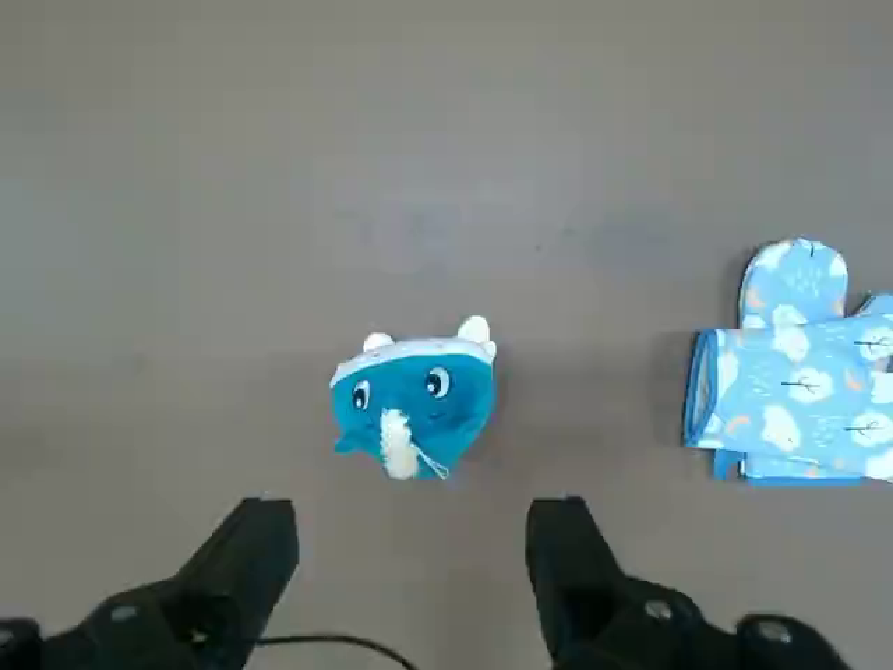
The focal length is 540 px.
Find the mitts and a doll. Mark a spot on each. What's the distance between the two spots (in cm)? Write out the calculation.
Mitts: at (796, 370), depth ≈ 55.3 cm
Doll: at (413, 397), depth ≈ 40.8 cm
Offset across the image ≈ 38.4 cm
Depth offset = 55.3 - 40.8 = 14.5 cm
Distance = √(offset across the image² + depth offset²) = √(38.4² + 14.5²) = 41.0 cm
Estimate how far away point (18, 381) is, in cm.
60.2
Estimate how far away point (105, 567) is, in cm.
62.7
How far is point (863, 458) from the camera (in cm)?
56.3
